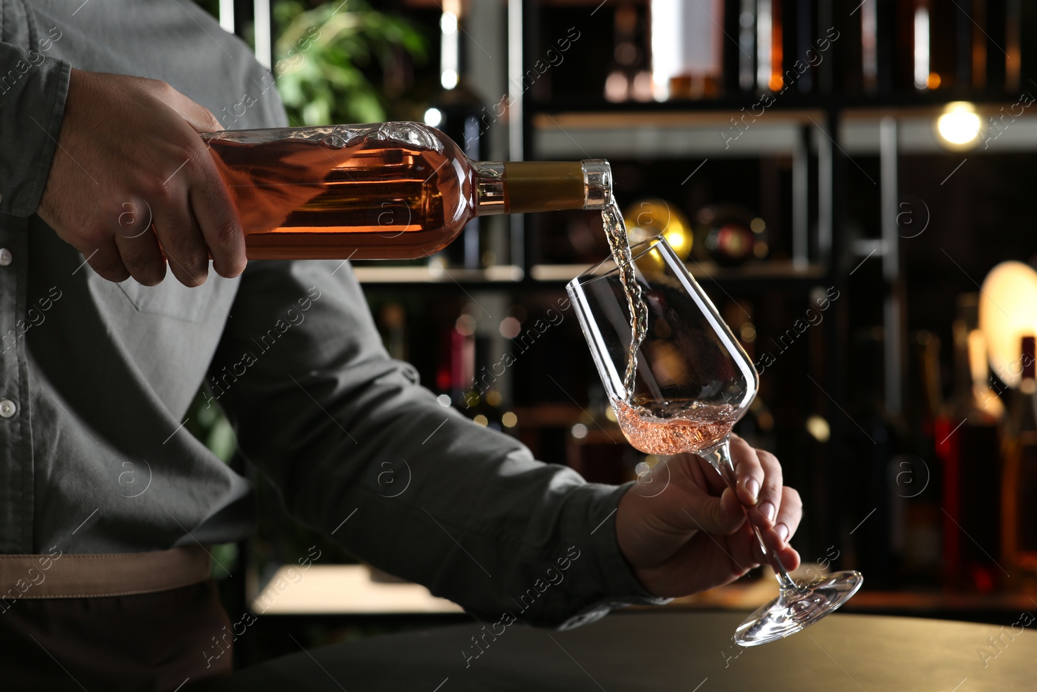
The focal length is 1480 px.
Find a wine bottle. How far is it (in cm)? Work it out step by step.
Position in the image: (380, 188)
Endpoints: (227, 188), (610, 188)
Size in pixels = 610 − 227 = 383 px
True size ≈ 21.3 cm
Distance from the camera = focal length × true size ÷ size in pixels = 1480 × 21.3 ÷ 383 = 82.3 cm
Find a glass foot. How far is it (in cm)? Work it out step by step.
Position in the image: (798, 608)
Endpoints: (734, 640), (862, 575)
Size in pixels = √((862 − 734)² + (640 − 575)²) = 144 px
True size ≈ 8.3 cm
Distance from the camera = focal length × true size ÷ size in pixels = 1480 × 8.3 ÷ 144 = 85.3 cm
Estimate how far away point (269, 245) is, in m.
0.820
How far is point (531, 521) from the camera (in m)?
1.024
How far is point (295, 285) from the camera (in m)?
1.111
